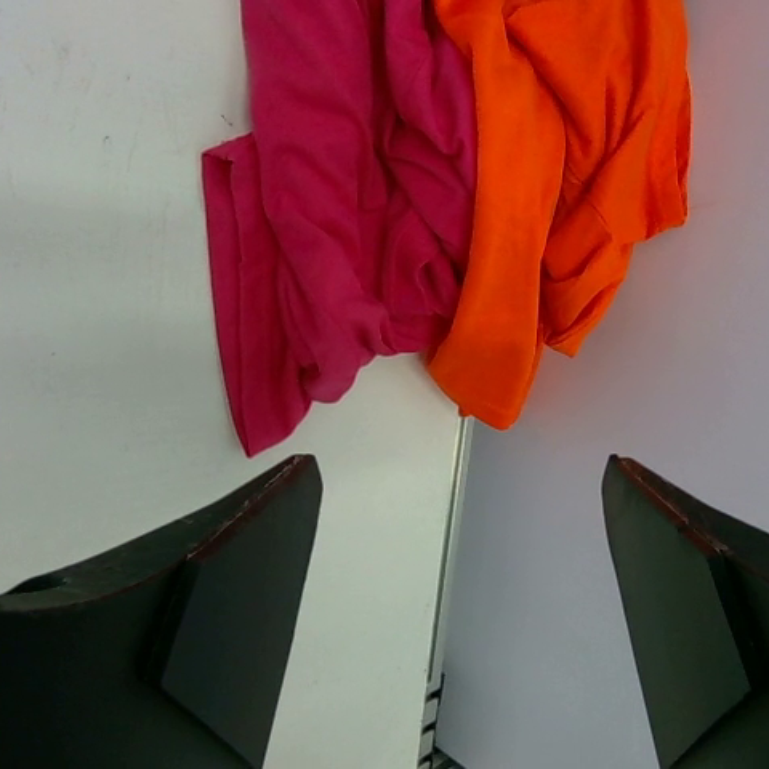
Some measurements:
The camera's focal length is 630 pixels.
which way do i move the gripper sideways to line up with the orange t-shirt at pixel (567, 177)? right
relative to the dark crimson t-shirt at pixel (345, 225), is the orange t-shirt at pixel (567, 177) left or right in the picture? right
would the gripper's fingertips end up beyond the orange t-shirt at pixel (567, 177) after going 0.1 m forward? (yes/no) no
